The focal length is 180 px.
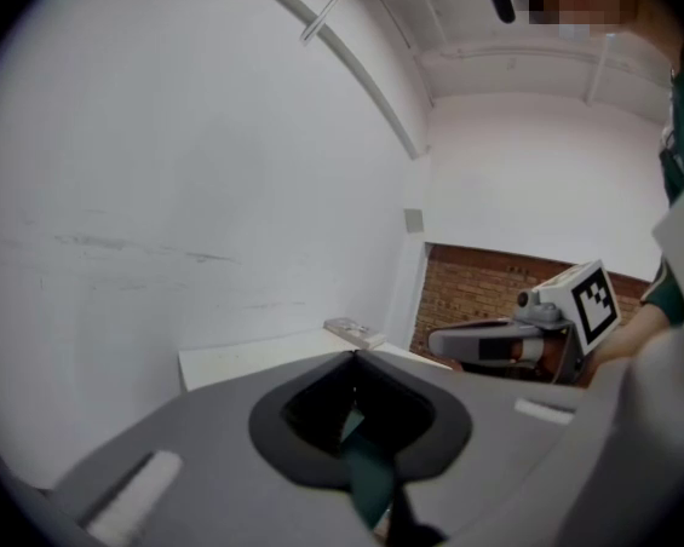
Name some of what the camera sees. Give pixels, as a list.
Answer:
- green box [367, 471]

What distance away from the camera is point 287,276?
67.3 centimetres

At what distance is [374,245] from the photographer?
3.638ft

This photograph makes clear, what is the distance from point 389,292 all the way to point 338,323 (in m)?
0.67

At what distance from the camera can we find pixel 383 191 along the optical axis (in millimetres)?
1075

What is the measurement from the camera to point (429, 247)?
154.5 cm

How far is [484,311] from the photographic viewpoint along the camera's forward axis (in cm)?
123.5

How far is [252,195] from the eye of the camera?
1.658 ft

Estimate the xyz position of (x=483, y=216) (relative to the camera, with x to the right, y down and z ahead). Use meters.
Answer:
(1.091, -0.436, 1.152)

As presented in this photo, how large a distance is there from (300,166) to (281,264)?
0.37 meters

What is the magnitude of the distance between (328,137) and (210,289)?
739 mm

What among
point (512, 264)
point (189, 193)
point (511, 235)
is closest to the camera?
point (189, 193)

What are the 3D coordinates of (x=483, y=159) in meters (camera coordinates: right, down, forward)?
(1.193, -0.958, 1.135)

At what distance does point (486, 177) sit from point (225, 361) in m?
1.95

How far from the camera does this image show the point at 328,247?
2.658ft

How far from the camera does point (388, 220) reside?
1195 mm

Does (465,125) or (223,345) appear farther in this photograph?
(465,125)
